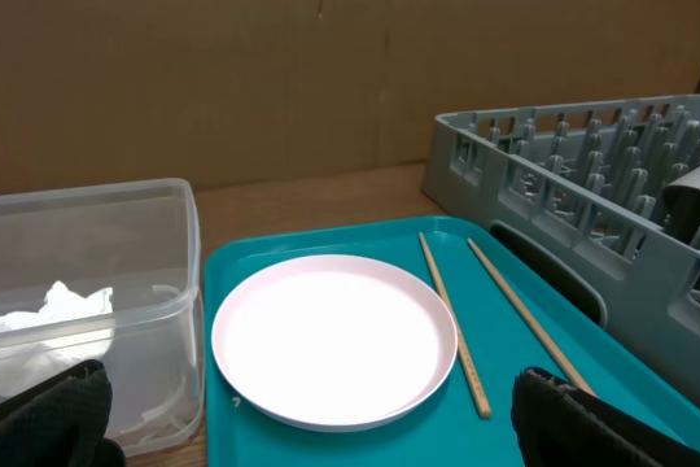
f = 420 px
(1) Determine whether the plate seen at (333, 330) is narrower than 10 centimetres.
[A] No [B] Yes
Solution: [A] No
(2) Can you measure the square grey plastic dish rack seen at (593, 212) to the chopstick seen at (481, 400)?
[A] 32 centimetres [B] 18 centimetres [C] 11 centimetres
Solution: [B] 18 centimetres
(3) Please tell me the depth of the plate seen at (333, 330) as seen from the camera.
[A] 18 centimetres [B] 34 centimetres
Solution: [B] 34 centimetres
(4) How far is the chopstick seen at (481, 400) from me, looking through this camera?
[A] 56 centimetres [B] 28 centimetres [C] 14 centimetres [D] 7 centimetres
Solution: [B] 28 centimetres
